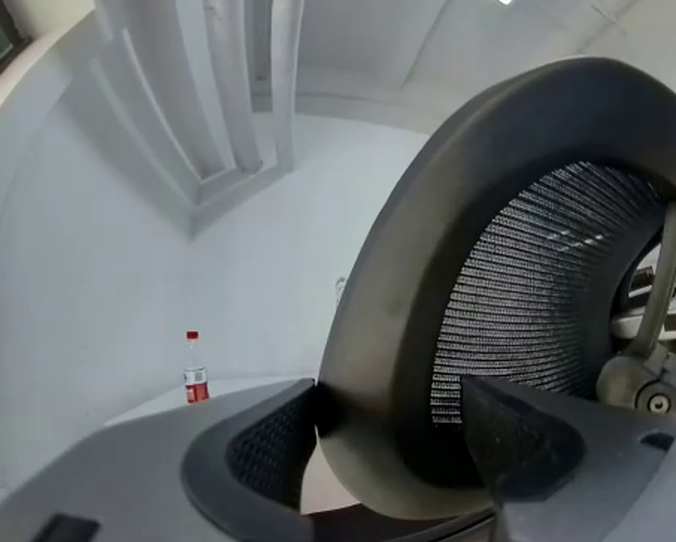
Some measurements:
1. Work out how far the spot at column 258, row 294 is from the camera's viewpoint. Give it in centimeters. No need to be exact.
107
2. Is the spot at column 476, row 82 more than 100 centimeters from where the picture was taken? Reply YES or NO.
YES.
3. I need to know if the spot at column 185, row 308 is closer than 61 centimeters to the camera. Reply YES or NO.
NO.
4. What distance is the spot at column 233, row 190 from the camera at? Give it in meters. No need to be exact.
1.18
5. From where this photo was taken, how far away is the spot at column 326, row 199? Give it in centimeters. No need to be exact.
123
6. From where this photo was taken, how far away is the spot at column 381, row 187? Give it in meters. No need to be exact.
1.30
